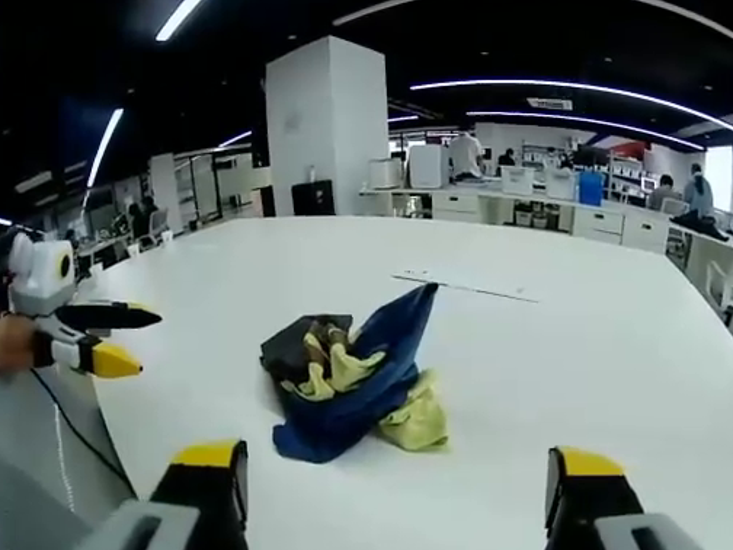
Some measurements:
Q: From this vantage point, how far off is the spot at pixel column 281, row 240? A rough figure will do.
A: 43 in
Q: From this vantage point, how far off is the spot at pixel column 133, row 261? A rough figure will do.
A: 48 in
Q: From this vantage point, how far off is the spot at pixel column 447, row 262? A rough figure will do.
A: 27 in
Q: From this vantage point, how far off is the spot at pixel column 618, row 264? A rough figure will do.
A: 24 in
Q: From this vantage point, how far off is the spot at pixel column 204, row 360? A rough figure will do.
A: 15 in
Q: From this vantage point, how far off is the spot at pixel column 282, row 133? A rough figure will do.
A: 121 in
